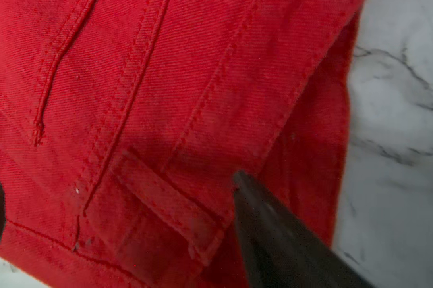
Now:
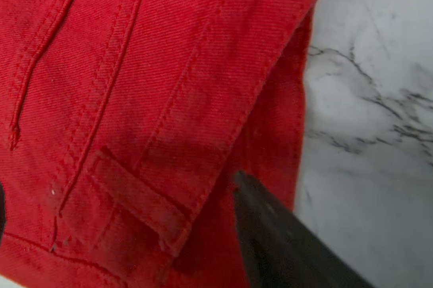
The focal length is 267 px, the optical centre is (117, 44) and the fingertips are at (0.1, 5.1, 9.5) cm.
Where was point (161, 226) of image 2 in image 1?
[190, 233]
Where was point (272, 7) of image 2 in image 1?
[317, 3]
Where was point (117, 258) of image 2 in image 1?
[143, 262]
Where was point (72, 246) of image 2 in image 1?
[96, 247]
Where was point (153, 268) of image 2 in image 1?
[182, 276]
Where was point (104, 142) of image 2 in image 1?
[130, 142]
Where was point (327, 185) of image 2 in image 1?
[373, 197]
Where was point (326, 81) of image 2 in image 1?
[373, 85]
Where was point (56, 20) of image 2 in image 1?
[81, 16]
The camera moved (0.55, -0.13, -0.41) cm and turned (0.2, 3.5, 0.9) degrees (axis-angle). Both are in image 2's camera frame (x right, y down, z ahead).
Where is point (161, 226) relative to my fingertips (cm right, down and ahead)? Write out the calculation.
Same point in image 1: (190, 233)
Lens distortion: small
Corrected for the turn = (190, 233) rotated by (-0.2, -3.5, -0.9) degrees = (176, 231)
Disparity in x = 176 − 161 = 15 px
Pixels from centre = 176 − 117 = 59 px
Depth = (focal length × move right − pixels from centre × move ahead) ÷ disparity = (267 × 0.55 − 59 × (-0.41)) ÷ 15 = (146.85 − (-24.19)) ÷ 15 = 171.04 ÷ 15 = 11.4 cm
Right of the camera ≈ 1.9 cm
Down from the camera ≈ 7.3 cm
Offset = (right, down, depth) − fingertips = (1.9, 7.3, 11.4) − (0.1, 5.1, 9.5) = (1.8, 2.2, 1.9) cm
Between the fingers? no
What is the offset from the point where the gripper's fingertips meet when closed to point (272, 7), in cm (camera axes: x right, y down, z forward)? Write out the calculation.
Same point in image 1: (317, 3)
Lens distortion: small
Corrected for the turn = (317, 3) rotated by (-0.2, -3.5, -0.9) degrees = (292, 3)
Disparity in x = 292 − 272 = 20 px
Pixels from centre = 292 − 117 = 175 px
Depth = (focal length × move right − pixels from centre × move ahead) ÷ disparity = (267 × 0.55 − 175 × (-0.41)) ÷ 20 = (146.85 − (-71.75)) ÷ 20 = 218.6 ÷ 20 = 10.9 cm
Right of the camera = (x − centre x) × depth ÷ focal length = (272 − 117) × 10.9 ÷ 267 = 6.3 cm
Down from the camera = (y − centre y) × depth ÷ focal length = (7 − 44) × 10.9 ÷ 267 = -1.5 cm
Offset = (right, down, depth) − fingertips = (6.3, -1.5, 10.9) − (0.1, 5.1, 9.5) = (6.2, -6.6, 1.4) cm
Between the fingers? no
